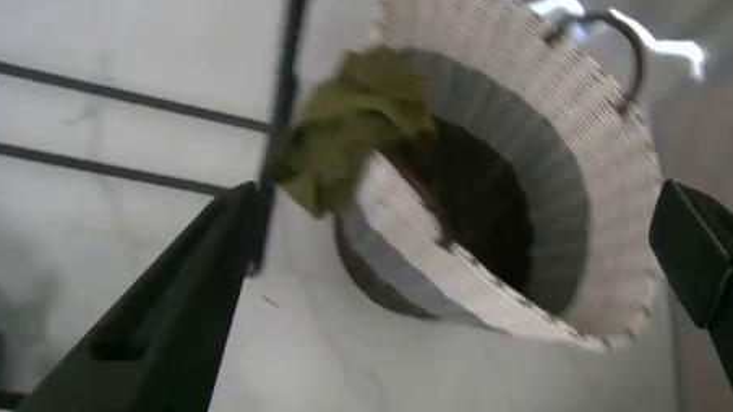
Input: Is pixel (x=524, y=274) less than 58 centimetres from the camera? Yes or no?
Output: no
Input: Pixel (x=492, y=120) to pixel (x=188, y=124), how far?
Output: 55.1 centimetres
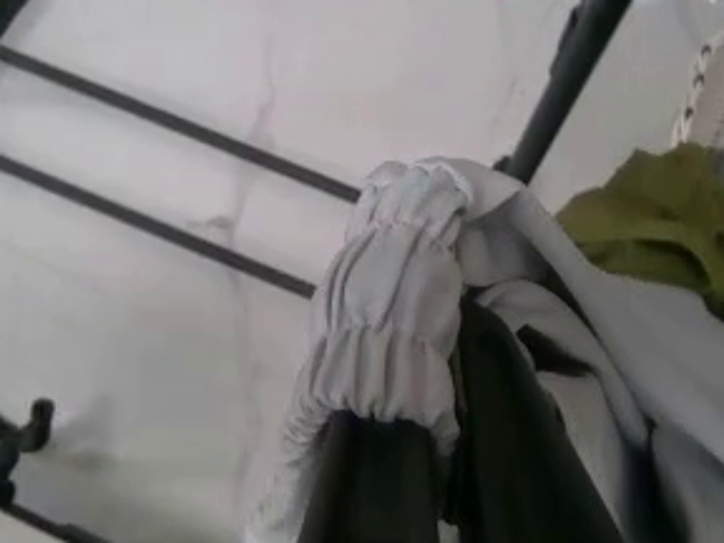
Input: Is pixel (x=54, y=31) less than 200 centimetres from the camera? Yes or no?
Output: yes
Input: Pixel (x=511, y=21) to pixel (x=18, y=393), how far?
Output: 83.5 centimetres
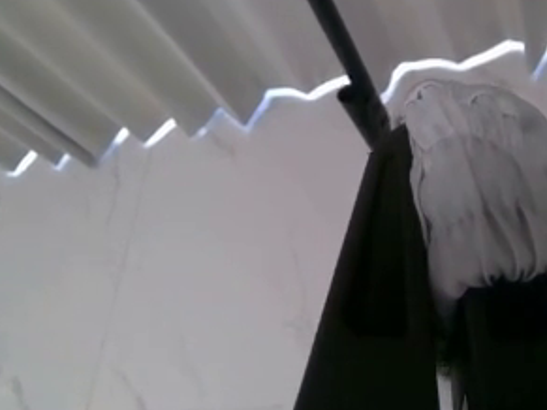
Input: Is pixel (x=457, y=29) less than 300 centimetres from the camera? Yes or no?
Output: yes
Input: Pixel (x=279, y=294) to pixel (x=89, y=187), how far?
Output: 77.0 centimetres
